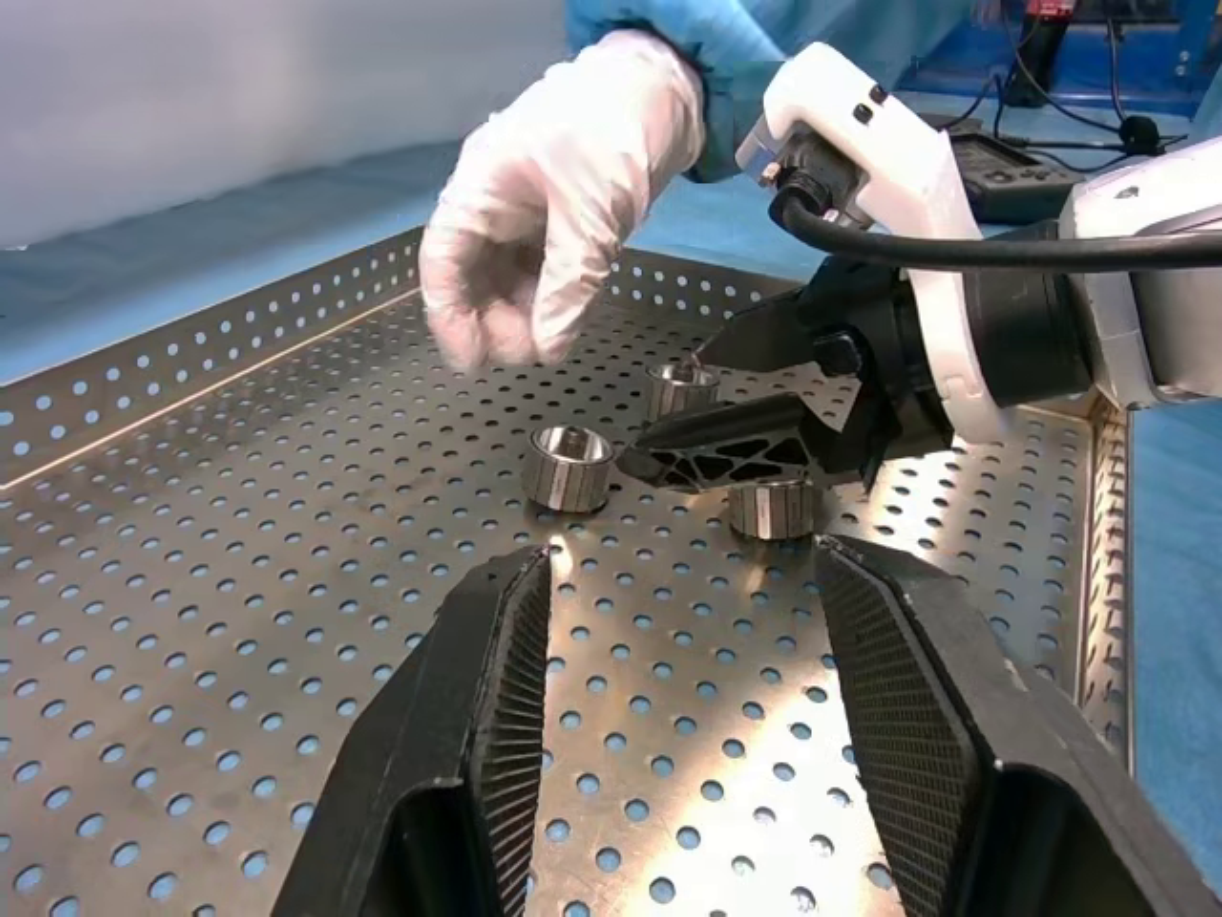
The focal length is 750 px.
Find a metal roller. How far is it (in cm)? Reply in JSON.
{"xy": [566, 469], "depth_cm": 29.3}
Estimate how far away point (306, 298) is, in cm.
40.7
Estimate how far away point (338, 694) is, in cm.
23.3
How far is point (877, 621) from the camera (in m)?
0.083
